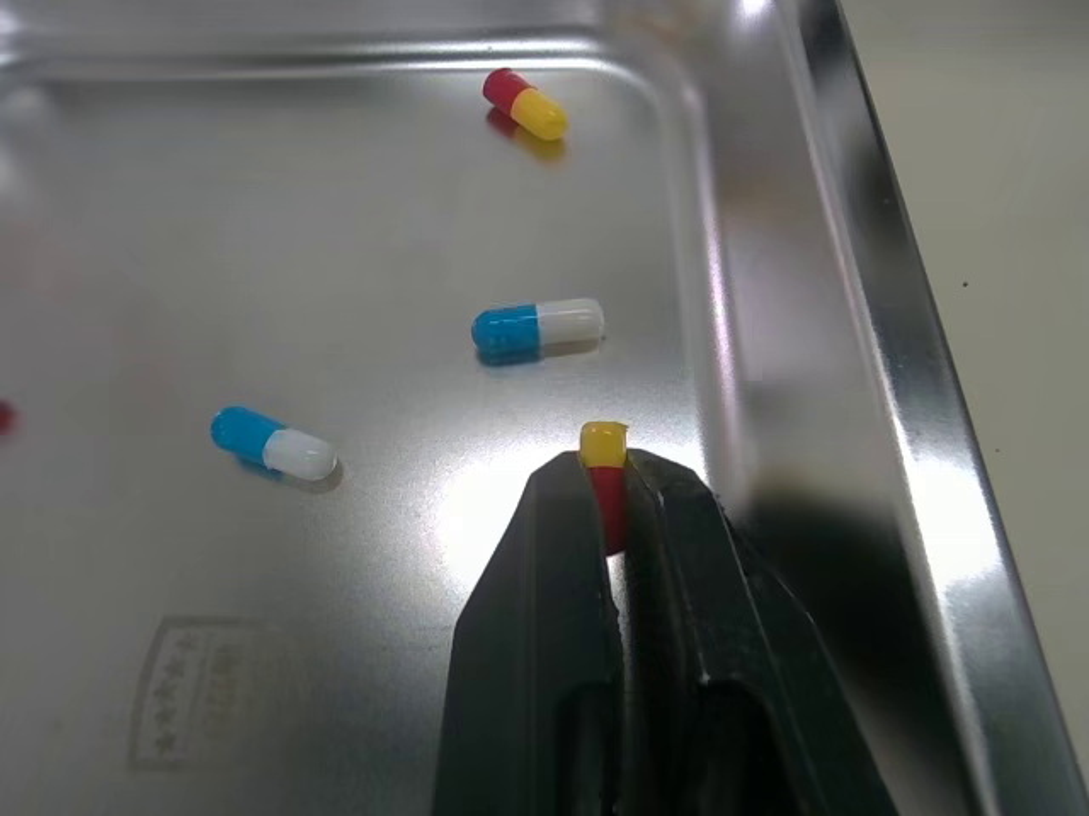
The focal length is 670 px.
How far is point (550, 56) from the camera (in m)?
0.149
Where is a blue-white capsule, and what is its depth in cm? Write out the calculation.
Position in the image: (256, 437)
Edges: (213, 420), (332, 469)
Size in the image = √((332 − 213)² + (469 − 420)²) = 129 px
True size ≈ 2.1 cm
Distance = focal length × true size ÷ size in the image = 670 × 2.1 ÷ 129 = 10.9 cm
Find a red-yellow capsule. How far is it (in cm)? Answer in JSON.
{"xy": [507, 92], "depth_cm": 13.8}
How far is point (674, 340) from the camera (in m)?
0.118
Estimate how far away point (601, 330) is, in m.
0.119
